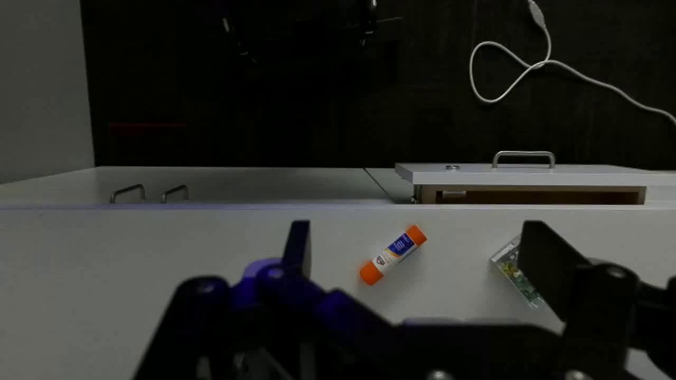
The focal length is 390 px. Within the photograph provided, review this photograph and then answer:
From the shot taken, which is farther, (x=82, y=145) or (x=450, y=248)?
(x=82, y=145)

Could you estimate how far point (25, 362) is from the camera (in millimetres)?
569

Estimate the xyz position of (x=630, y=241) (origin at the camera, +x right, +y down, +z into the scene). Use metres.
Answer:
(0.433, 0.075, 0.581)

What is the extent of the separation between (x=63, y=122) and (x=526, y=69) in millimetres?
1542

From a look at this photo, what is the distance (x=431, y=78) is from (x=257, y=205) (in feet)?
3.361

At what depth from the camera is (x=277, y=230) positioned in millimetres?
553

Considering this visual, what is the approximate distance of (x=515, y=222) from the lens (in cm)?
57.3

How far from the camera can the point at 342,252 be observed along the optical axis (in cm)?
56.6

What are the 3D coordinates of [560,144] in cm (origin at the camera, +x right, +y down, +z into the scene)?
(82.0, -17.6, 145.5)

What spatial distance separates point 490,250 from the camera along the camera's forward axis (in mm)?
578

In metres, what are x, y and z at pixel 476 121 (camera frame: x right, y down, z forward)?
(0.493, -0.258, 1.418)

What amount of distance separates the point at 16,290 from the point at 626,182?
3.087 feet

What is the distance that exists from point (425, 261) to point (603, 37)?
133.7cm

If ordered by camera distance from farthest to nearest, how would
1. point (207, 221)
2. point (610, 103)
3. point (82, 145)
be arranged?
point (610, 103)
point (82, 145)
point (207, 221)

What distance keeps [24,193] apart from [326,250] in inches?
25.01

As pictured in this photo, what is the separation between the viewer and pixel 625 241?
58.1 centimetres

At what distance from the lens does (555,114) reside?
1.435 m

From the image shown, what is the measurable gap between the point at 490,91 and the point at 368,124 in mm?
457

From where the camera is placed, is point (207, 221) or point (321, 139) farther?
point (321, 139)

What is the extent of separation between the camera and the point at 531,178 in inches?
24.29

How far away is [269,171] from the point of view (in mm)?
1226

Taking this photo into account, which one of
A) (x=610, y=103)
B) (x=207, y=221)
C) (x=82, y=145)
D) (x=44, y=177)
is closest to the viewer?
(x=207, y=221)

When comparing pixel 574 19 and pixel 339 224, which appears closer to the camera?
pixel 339 224
